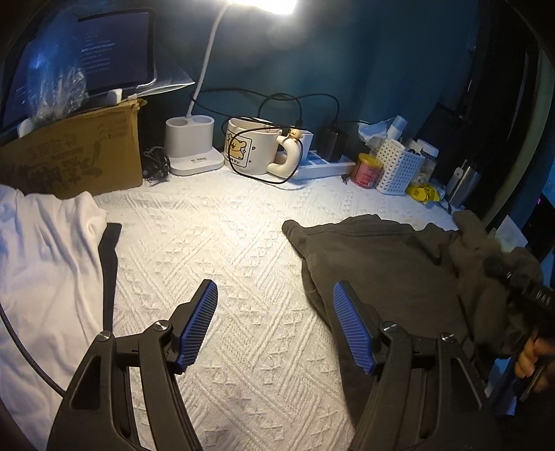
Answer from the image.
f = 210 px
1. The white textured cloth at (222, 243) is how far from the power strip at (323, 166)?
about 0.267 m
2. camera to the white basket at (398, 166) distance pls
about 0.393 m
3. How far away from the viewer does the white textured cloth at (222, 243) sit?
about 0.240 m
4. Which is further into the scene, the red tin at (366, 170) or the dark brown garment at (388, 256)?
the red tin
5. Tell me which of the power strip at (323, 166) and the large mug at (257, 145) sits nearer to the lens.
the large mug
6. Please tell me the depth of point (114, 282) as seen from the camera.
about 0.163 m
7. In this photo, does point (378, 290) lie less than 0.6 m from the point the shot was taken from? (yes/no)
yes
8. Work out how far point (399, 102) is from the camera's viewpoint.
about 0.356 m
